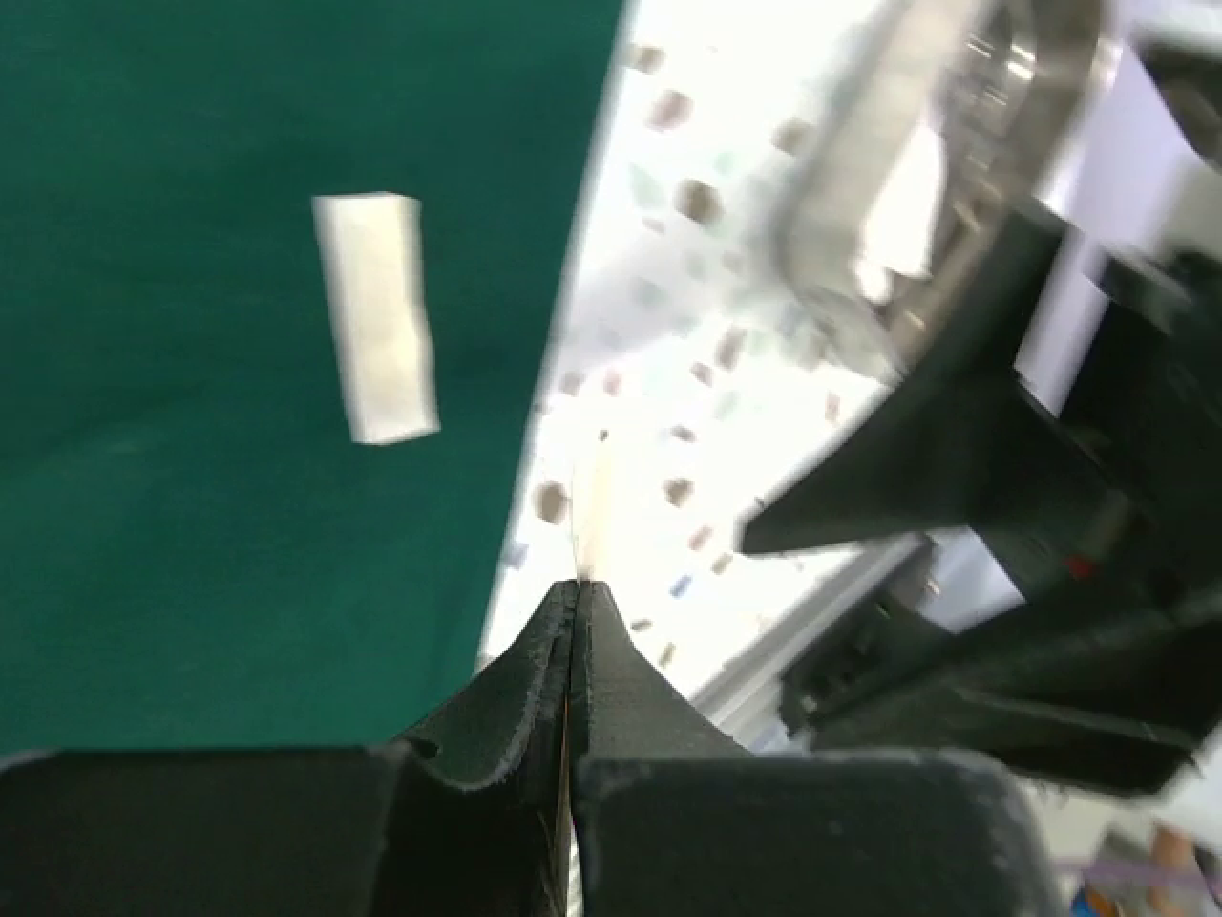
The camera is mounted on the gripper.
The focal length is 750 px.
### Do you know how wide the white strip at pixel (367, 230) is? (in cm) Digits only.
2.6

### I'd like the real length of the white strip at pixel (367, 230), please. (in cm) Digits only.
7.0

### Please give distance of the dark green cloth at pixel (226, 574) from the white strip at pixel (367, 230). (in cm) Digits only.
10.2

